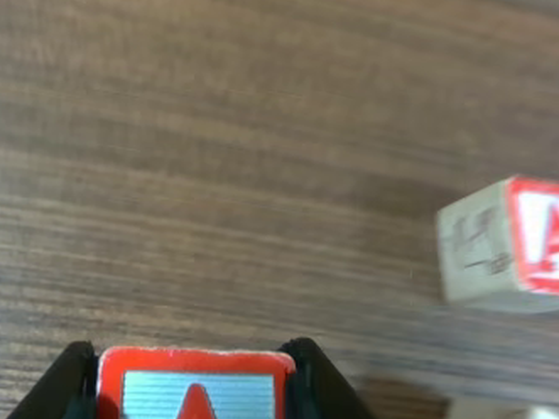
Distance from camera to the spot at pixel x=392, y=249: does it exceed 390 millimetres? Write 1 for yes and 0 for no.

0

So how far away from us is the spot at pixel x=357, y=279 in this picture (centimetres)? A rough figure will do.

The spot at pixel x=357, y=279 sits about 16 centimetres away.

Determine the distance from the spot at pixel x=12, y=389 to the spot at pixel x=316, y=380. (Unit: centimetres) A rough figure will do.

That's roughly 8 centimetres.

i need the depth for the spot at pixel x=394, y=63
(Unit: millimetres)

Roughly 193 millimetres.

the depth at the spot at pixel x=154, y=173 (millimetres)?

It's about 152 millimetres away.

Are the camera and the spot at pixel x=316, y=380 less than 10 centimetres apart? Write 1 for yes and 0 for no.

1

